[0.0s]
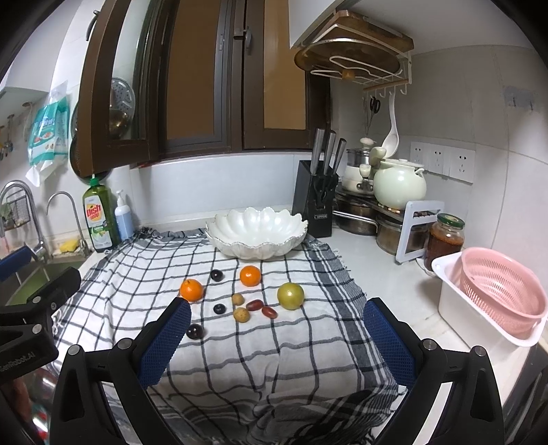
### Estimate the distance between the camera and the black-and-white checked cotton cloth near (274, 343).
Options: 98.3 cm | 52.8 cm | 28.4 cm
28.4 cm

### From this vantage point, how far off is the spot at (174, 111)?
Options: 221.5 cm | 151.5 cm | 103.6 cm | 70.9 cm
70.9 cm

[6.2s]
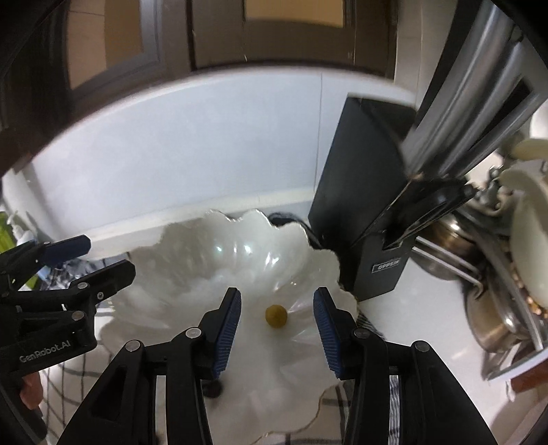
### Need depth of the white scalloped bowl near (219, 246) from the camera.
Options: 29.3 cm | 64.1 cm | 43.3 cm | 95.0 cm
29.3 cm

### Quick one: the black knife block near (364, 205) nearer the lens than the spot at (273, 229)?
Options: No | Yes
Yes

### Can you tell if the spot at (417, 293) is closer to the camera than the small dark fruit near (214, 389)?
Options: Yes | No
No

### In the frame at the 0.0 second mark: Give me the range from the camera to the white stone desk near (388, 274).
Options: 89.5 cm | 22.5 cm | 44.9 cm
44.9 cm

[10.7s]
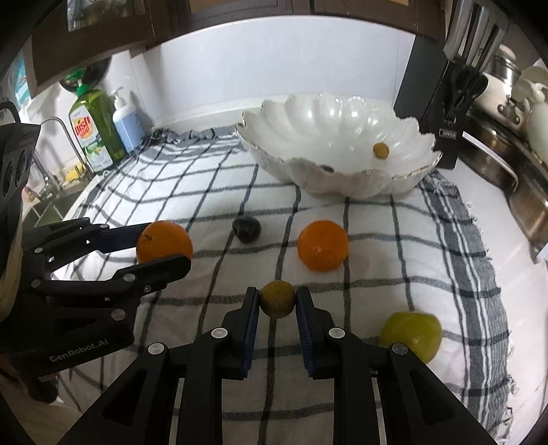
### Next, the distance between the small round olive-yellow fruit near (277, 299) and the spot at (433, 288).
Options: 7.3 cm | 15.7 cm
15.7 cm

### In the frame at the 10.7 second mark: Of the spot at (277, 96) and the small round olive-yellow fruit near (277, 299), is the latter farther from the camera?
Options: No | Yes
No

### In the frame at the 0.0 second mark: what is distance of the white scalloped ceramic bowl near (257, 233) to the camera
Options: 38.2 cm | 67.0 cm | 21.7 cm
67.0 cm

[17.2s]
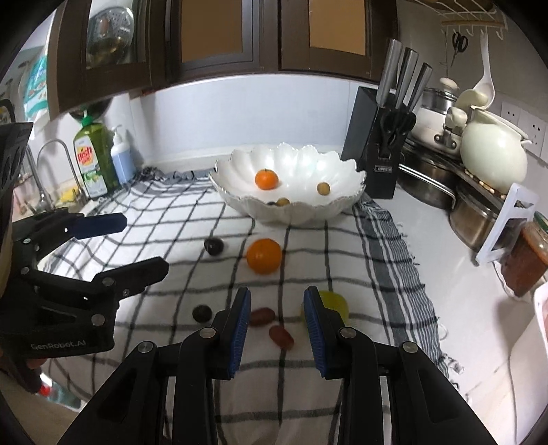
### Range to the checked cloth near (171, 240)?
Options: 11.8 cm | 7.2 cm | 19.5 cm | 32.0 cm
32.0 cm

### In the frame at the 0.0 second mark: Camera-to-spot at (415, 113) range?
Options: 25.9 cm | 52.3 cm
52.3 cm

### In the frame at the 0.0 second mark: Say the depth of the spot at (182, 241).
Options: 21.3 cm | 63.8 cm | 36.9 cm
63.8 cm

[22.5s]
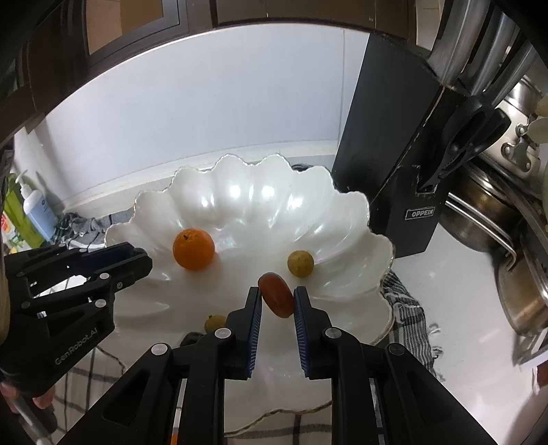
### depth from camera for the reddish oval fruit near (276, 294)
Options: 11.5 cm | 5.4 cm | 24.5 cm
11.5 cm

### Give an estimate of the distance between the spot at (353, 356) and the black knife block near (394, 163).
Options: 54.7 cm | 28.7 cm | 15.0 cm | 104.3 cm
15.0 cm

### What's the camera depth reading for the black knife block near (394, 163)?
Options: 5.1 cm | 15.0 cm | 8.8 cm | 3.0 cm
15.0 cm

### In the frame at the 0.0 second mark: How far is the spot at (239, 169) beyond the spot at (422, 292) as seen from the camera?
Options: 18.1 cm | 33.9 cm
33.9 cm

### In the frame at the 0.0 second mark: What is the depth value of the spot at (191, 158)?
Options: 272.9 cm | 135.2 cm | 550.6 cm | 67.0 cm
67.0 cm

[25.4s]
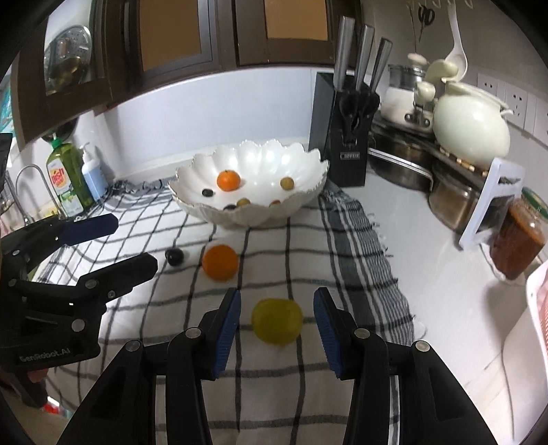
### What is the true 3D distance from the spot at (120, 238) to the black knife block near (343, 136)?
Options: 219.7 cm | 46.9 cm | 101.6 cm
46.9 cm

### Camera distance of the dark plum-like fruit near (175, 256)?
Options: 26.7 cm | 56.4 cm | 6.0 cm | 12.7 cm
26.7 cm

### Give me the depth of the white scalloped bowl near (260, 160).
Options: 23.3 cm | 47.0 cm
47.0 cm

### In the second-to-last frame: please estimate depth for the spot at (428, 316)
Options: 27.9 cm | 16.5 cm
16.5 cm

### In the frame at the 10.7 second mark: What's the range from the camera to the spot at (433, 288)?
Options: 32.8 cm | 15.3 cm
15.3 cm

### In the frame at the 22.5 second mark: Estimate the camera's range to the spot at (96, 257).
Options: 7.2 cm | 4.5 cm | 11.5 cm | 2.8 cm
11.5 cm

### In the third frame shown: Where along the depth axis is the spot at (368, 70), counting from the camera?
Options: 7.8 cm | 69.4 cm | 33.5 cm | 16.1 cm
33.5 cm

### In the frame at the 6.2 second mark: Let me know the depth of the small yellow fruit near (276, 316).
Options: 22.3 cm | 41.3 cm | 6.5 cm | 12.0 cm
22.3 cm

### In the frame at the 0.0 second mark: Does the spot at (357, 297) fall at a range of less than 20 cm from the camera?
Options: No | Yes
No

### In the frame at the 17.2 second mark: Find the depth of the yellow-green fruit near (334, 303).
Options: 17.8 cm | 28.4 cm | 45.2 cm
17.8 cm

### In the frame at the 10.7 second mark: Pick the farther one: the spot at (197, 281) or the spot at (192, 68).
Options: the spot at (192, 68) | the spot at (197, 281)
the spot at (192, 68)

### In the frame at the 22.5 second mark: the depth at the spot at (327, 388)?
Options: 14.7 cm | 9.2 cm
9.2 cm

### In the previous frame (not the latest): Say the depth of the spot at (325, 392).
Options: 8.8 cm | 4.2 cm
8.8 cm

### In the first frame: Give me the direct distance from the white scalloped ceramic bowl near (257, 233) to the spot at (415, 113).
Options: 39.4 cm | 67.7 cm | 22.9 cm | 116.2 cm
67.7 cm

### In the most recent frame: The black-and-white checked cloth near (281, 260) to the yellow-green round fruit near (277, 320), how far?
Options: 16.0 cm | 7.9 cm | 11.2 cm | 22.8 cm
11.2 cm

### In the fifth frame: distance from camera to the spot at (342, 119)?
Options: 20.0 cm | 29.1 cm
29.1 cm

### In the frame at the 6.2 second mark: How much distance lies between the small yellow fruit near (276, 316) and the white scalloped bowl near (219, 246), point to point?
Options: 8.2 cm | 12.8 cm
12.8 cm

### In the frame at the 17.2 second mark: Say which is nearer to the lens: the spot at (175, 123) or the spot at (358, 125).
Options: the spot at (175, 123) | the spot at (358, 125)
the spot at (358, 125)

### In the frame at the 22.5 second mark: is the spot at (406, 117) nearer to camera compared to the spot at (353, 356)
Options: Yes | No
No

